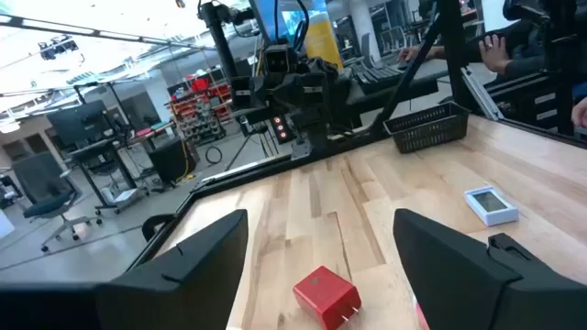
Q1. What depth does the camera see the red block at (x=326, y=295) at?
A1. 28.7 cm.

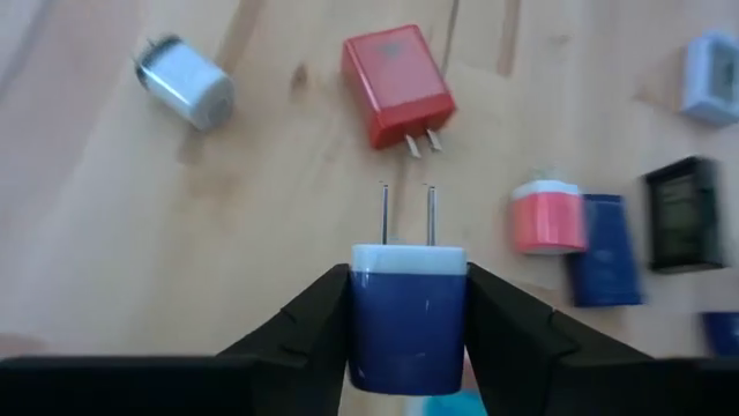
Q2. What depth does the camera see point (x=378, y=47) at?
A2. 19.6 cm.

